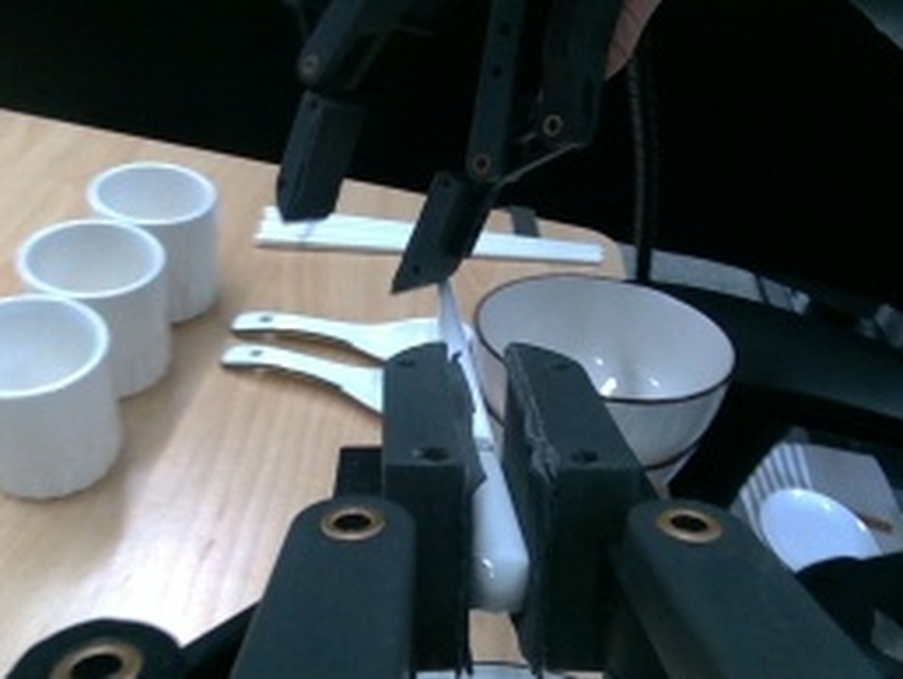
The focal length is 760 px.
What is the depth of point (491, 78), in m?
0.20
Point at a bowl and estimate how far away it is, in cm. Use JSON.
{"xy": [603, 351], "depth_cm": 38.5}
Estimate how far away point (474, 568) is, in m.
0.09
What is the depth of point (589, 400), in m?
0.10
